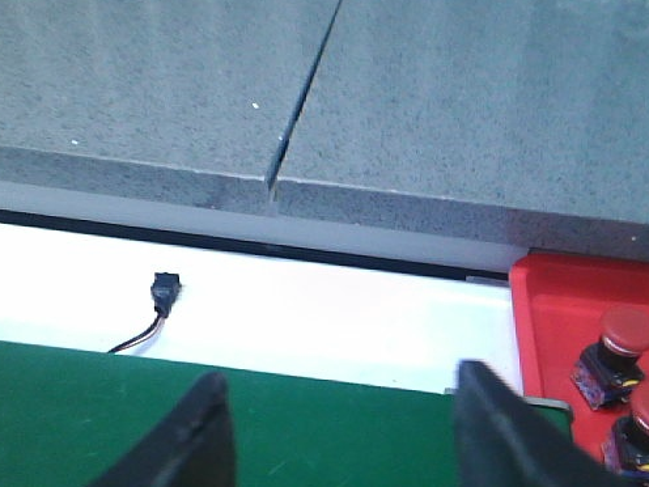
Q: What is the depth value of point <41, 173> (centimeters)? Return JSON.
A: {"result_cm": 55}
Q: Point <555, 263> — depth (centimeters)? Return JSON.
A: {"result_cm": 54}
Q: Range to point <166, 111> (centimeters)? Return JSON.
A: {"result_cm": 58}
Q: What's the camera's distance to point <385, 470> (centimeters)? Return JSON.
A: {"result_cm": 36}
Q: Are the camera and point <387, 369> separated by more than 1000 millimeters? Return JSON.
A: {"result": false}
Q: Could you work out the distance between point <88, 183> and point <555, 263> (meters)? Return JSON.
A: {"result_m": 0.40}
